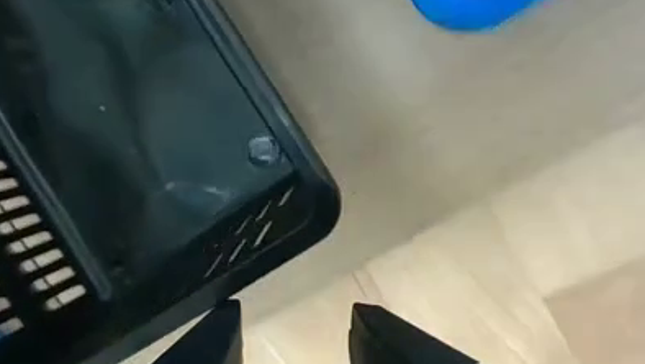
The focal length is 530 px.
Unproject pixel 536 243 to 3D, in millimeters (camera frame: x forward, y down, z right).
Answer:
(184, 21, 69)

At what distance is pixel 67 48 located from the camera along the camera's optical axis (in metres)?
0.166

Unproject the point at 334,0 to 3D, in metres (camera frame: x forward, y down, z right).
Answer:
(0.146, -0.047, 0.002)

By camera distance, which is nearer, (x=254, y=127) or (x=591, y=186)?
(x=254, y=127)

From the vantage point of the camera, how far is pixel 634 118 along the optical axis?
13.4 centimetres

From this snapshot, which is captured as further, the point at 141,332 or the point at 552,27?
the point at 552,27

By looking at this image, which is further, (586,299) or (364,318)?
(586,299)

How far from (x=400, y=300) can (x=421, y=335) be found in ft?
0.358

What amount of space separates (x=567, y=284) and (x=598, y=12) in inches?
3.53

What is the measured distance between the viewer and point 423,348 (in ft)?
0.272

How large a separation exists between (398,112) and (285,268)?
0.054 meters

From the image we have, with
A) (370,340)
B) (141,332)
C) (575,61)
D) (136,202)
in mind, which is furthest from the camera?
(136,202)

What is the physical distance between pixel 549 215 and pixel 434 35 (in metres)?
0.078

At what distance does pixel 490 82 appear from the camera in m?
0.139

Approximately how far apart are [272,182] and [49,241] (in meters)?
0.076

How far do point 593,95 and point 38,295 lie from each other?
0.157 meters

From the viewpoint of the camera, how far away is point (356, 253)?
15.1 cm

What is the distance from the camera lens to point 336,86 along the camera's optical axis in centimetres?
14.8

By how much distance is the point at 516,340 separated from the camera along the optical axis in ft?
0.619

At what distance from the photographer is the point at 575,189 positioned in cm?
18.0

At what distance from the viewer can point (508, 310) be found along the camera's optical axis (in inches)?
7.40

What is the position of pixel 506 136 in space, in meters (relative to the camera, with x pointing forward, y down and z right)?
(0.139, -0.011, 0.044)

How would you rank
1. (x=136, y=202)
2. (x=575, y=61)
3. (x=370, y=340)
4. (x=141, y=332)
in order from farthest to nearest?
(x=136, y=202), (x=575, y=61), (x=141, y=332), (x=370, y=340)
